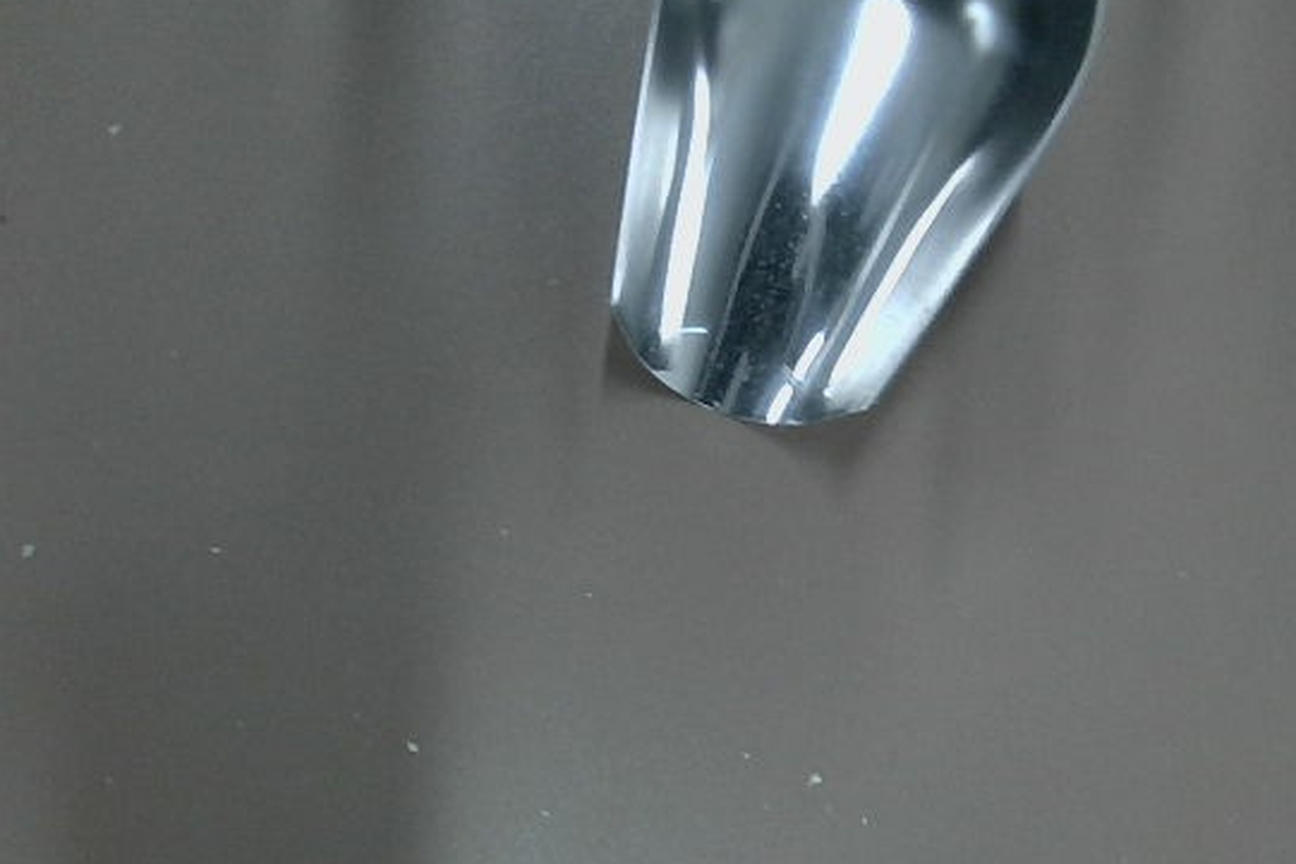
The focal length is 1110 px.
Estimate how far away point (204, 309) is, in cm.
26.9
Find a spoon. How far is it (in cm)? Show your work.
Pixel: (851, 104)
Edges: (633, 141), (1014, 198)
Apparent span = √((1014 - 633)² + (198 - 141)²) = 385 px
True span ≈ 9.2 cm
Depth = focal length × true span / apparent span = 1110 × 9.2 / 385 = 26.5 cm
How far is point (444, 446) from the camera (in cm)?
27.6
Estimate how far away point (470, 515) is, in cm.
27.7
